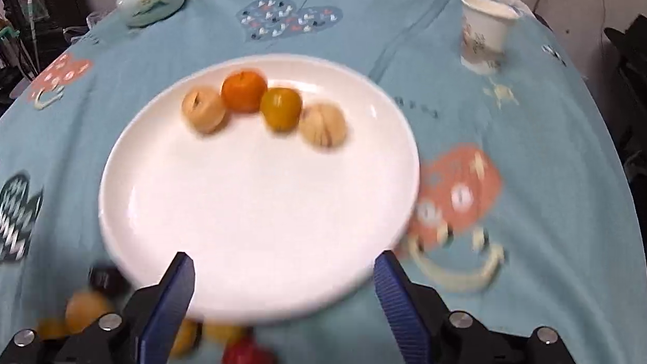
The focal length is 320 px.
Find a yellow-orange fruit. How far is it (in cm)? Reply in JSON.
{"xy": [280, 109], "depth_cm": 26.8}
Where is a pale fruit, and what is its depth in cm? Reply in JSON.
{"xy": [323, 125], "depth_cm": 25.3}
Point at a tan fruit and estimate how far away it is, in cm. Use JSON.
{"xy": [203, 110], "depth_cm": 28.0}
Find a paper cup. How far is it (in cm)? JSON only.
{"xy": [485, 34], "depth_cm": 28.5}
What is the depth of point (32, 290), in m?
0.210
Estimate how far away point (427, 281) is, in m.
0.189
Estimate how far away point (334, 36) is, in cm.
39.9
